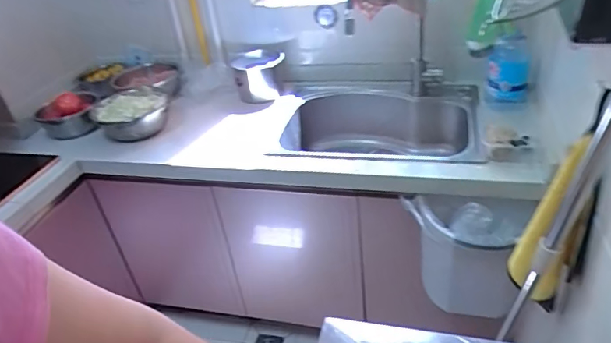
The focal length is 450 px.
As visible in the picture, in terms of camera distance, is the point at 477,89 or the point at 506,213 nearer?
the point at 506,213

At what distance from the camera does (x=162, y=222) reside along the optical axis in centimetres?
145.9

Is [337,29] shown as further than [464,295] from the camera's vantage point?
Yes

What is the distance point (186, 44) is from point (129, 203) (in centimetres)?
58.2

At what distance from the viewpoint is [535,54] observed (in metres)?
1.089

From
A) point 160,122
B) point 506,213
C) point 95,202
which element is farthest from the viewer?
point 95,202

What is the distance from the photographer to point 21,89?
1.409 m

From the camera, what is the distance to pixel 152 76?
4.828 feet

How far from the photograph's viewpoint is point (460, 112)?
128.3 centimetres

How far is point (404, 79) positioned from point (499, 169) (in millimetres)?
447

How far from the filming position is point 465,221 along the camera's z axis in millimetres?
959

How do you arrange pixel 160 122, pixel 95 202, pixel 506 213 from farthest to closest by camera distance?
pixel 95 202, pixel 160 122, pixel 506 213

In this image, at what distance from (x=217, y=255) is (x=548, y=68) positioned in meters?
1.124

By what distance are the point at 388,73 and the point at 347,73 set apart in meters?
0.127

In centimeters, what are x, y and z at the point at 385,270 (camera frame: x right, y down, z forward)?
(26.0, 32.1, 145.4)

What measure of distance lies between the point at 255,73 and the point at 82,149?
563 mm

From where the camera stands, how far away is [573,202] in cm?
63.5

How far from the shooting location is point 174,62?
1.552 metres

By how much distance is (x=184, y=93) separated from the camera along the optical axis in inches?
62.52

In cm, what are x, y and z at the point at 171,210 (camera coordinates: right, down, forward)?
(-42.6, 12.3, 142.4)

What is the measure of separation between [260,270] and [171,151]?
54.7 centimetres

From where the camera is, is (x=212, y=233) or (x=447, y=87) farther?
(x=212, y=233)

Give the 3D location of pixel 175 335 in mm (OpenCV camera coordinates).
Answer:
(-93, 118, 321)
